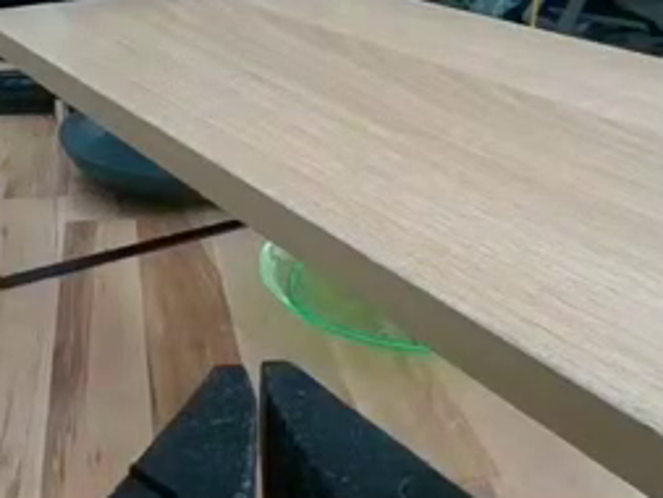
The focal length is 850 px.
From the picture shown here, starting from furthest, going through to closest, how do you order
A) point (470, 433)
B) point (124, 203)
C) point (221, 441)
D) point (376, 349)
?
point (124, 203) > point (376, 349) > point (470, 433) > point (221, 441)

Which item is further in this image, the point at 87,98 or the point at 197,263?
the point at 197,263

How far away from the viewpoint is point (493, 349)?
176 mm

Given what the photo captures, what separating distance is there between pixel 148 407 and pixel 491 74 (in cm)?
19.3

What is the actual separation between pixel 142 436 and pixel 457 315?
20.0 centimetres

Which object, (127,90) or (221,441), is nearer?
(221,441)

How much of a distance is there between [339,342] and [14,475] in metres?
0.17

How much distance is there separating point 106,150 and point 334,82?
0.30 meters

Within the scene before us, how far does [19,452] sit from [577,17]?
333.9 centimetres

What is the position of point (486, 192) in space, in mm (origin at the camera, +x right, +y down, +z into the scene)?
(39, -15, 236)

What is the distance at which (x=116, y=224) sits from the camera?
0.52 m

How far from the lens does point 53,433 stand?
0.34 m

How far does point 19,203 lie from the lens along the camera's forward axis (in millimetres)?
535

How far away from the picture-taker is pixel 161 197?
557mm

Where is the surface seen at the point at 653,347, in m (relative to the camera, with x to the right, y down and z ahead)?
(0.060, 0.019, 0.176)

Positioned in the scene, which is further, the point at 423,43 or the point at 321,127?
the point at 423,43

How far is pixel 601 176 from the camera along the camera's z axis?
25.2cm

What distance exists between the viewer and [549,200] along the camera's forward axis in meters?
0.23

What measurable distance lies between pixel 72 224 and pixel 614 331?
0.40 meters

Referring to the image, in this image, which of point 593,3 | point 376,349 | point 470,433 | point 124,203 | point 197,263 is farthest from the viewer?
point 593,3

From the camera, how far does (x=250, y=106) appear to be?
0.29 metres

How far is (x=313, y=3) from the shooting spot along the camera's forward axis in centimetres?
43.3

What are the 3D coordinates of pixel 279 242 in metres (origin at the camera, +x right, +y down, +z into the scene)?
(-0.014, -0.002, 0.222)
